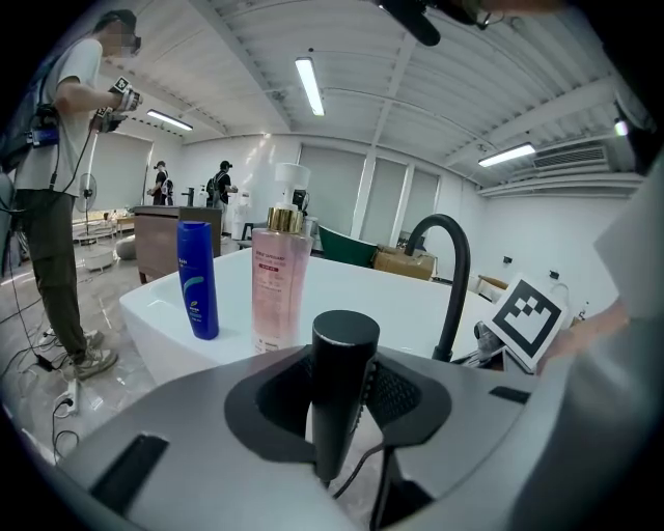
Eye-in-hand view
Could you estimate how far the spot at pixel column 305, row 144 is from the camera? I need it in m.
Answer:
~3.077 m
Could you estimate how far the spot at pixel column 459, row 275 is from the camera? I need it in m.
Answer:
~0.204 m
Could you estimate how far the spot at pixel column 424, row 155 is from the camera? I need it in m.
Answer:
~2.756 m
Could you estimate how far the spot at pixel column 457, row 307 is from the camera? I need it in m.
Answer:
~0.203 m
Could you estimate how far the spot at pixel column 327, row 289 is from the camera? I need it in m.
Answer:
~0.498 m
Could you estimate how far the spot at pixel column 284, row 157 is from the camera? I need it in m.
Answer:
~3.103 m
